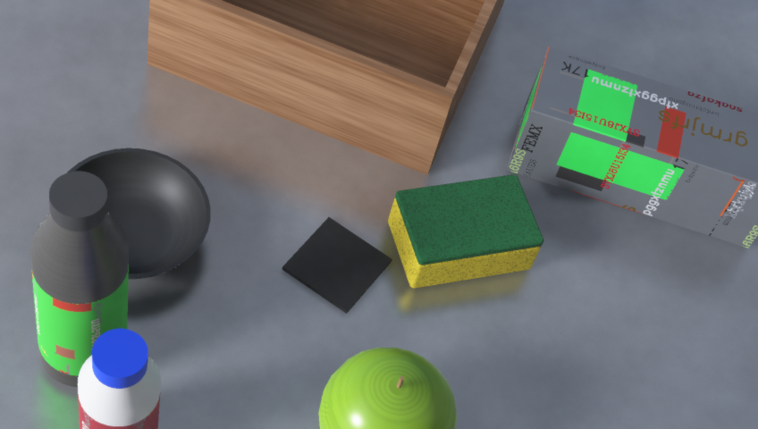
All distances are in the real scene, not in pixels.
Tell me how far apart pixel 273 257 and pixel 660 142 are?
0.28 m

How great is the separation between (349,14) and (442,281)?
24.8 cm

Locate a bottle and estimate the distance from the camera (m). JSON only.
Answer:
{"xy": [119, 384], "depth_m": 0.719}

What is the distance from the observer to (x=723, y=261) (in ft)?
3.15

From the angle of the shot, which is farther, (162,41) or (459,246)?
(162,41)

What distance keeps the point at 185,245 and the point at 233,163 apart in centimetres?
8.6

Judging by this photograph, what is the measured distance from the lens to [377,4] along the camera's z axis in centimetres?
104.5

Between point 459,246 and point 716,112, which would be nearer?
point 459,246

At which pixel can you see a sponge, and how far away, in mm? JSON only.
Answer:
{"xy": [464, 231], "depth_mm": 893}

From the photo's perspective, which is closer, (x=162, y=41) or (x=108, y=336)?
(x=108, y=336)

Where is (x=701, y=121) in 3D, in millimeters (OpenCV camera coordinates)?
(227, -66, 939)

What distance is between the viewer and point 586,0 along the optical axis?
1091 millimetres

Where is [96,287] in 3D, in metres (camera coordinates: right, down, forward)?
(-0.155, 0.040, 0.732)

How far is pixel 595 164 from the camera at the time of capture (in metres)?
0.94

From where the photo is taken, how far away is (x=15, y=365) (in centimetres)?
82.2

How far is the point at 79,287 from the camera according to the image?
0.73 metres

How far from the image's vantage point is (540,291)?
919 millimetres

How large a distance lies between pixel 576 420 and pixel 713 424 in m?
0.09

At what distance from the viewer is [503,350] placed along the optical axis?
88.7cm
